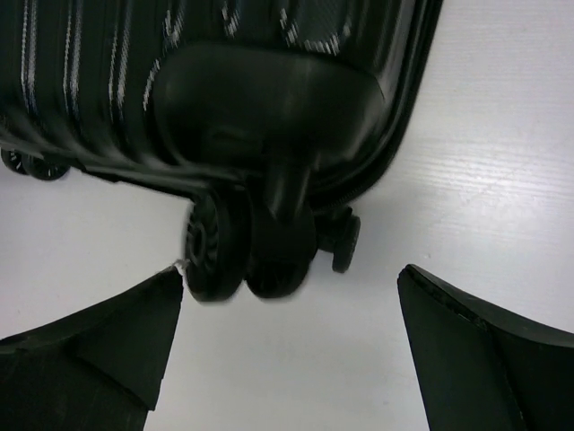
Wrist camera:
### Give the depth of the black caster wheel @ [224, 211] relative to the camera. Answer in cm. Reply in plain English.
Depth: 15.3 centimetres.

### How far past the fingertips, in the pointing direction, is the twin caster wheel @ [21, 163] (cm)? Reply in plain English.
Looks like 23.0 centimetres.

### Figure out the distance from the fingertips to the luggage @ [234, 125]. Answer in cm. Reply in plain English.
About 6.2 centimetres straight-line.

